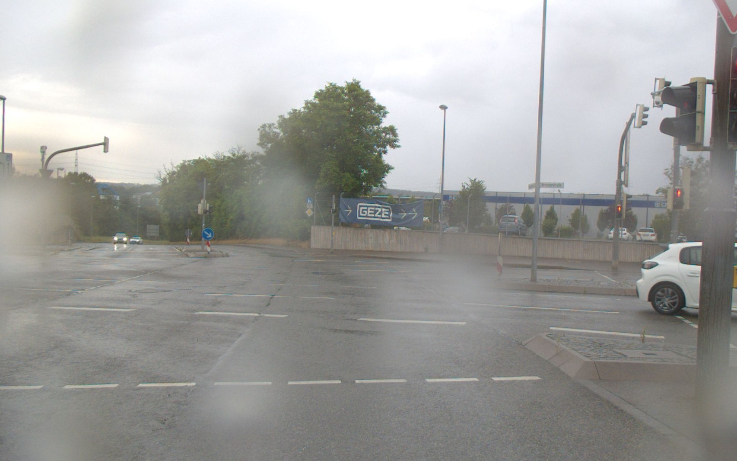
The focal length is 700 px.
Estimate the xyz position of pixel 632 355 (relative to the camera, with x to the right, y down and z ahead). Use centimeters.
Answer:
(296, 133, 777)

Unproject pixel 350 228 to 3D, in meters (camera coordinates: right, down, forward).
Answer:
(-1.17, -0.15, 44.68)

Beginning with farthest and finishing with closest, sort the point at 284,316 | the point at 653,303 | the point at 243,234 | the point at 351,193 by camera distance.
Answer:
the point at 243,234 → the point at 351,193 → the point at 653,303 → the point at 284,316

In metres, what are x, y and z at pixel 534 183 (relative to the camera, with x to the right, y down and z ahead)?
(4.86, -1.30, 20.29)

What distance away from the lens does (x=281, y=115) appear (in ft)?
189

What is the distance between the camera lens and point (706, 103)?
6.15m

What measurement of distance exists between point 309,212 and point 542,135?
29296 millimetres

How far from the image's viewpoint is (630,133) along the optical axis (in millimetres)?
31912

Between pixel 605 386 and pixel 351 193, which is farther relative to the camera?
pixel 351 193

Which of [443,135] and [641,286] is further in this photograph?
[443,135]

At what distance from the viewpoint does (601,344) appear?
8406 mm

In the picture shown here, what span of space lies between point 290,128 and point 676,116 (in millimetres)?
47427

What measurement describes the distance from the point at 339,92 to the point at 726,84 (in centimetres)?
4377

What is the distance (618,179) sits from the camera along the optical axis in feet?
102

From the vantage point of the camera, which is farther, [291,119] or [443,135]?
[291,119]

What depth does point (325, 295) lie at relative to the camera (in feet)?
51.3

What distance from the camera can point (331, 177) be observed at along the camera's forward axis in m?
48.1

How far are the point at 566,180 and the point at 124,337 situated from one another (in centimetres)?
1366

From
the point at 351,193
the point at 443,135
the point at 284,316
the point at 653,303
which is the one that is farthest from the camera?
the point at 351,193

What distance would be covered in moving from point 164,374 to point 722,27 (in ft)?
20.5

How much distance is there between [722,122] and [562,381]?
2.78m

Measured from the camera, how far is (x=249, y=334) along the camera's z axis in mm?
9955

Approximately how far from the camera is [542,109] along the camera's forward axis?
777 inches
